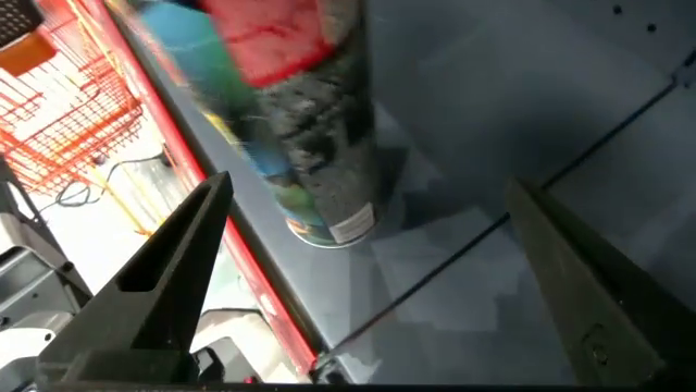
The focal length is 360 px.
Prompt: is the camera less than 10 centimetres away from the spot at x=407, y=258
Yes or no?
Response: No

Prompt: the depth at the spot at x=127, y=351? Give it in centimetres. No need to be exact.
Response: 6 centimetres.

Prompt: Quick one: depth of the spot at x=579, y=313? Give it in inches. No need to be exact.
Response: Looks like 3 inches.

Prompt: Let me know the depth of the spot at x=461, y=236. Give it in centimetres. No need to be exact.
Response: Maybe 22 centimetres.

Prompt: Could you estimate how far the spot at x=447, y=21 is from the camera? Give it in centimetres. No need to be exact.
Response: The camera is 30 centimetres from the spot at x=447, y=21.

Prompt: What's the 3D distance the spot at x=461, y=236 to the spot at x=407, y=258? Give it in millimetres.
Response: I get 37 millimetres.

